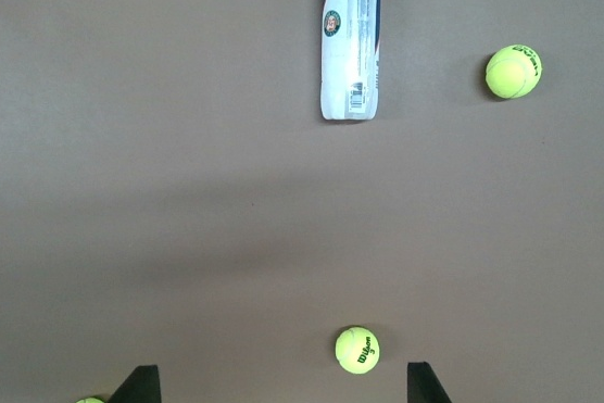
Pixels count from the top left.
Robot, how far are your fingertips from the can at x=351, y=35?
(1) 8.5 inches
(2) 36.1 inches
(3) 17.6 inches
3
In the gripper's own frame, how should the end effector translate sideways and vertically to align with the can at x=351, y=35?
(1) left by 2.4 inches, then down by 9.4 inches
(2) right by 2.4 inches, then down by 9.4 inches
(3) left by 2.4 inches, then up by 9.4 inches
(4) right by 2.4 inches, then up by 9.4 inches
4
